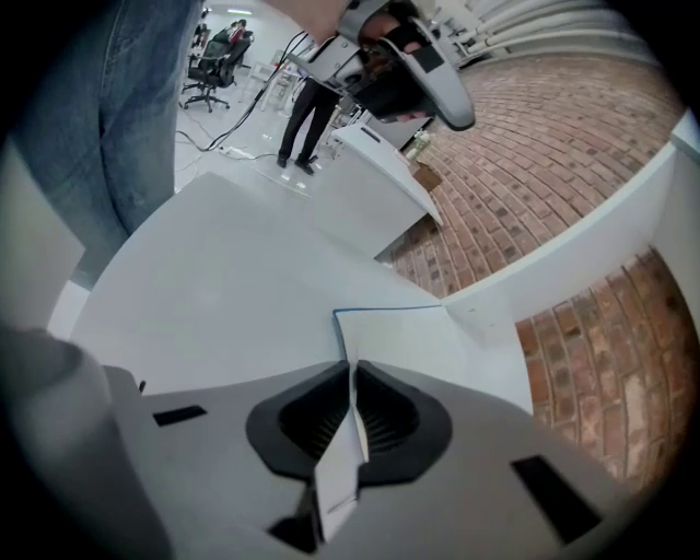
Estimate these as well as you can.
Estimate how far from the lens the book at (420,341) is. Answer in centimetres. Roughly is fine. 17
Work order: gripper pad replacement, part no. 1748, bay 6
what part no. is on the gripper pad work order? 1748
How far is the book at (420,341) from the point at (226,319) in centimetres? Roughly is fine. 18
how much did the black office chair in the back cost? can't tell from a photo
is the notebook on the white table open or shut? looks open
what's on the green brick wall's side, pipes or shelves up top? wall's reddish-brown, not green; pipes up top
